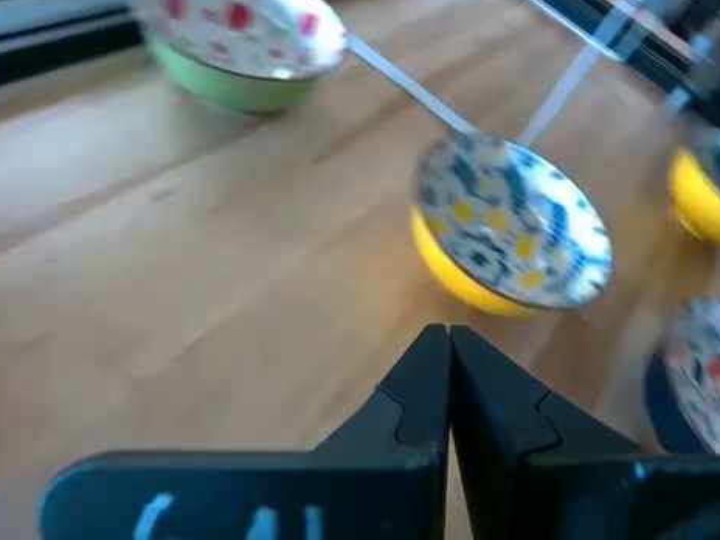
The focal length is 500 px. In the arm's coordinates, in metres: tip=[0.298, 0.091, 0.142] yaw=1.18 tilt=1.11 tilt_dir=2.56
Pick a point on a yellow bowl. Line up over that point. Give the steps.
Yellow bowl: pixel (717, 222)
Where the gripper would land: (314, 518)
Error right in the picture ≈ 0.274 m
Error up in the picture ≈ 0.223 m
Picture right, in the arm's axes = (cos(yaw), sin(yaw)) = (cos(1.18), sin(1.18)) = (0.381, 0.925)
Picture up, in the arm's axes = (-sin(yaw), cos(yaw)) = (-0.925, 0.381)
Move = error right × picture right + error up × picture up = 0.274 × (0.381, 0.925) + 0.223 × (-0.925, 0.381) = (-0.102, 0.338) m
Goal = tip + move = (0.298, 0.091) + (-0.102, 0.338) = (0.196, 0.429) m
Length of the move = √((-0.102)² + 0.338²) = 0.353 m
Lined up before moving (within 0.02 m)? 0.353 ≥ 0.02, so no
